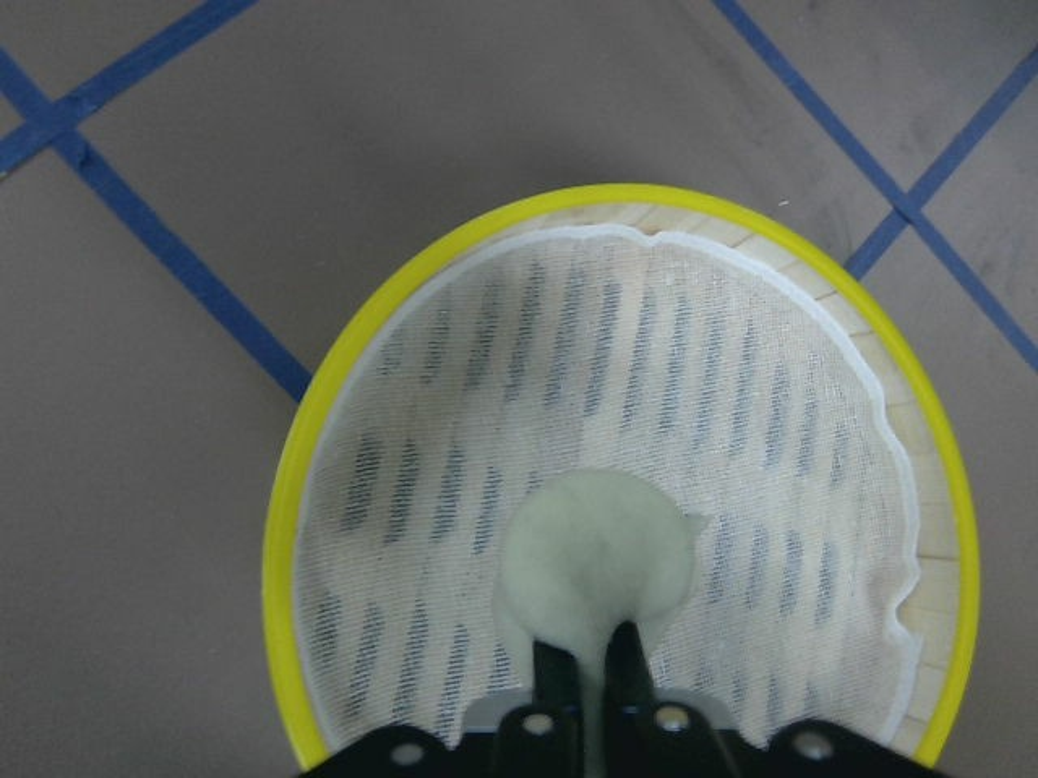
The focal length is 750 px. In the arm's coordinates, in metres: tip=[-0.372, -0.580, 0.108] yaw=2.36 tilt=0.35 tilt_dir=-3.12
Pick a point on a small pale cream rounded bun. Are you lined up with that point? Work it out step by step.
Small pale cream rounded bun: pixel (597, 558)
Going straight down, the gripper lands at: (502, 610)
Offset right in the image: about 0.000 m
Offset up in the image: about 0.021 m
Image right, in the arm's axes = (cos(yaw), sin(yaw)) = (cos(2.36), sin(2.36)) = (-0.710, 0.704)
Image up, in the arm's axes = (-sin(yaw), cos(yaw)) = (-0.704, -0.710)
Move = offset right * image right + offset up * image up = 0.000 * (-0.710, 0.704) + 0.021 * (-0.704, -0.710) = (-0.015, -0.015) m
Target = tip + move = (-0.372, -0.580) + (-0.015, -0.015) = (-0.387, -0.595) m
Length of the move = sqrt((-0.015)^2 + (-0.015)^2) = 0.021 m
Lined up (within 0.02 m)? 0.021 >= 0.02, so no
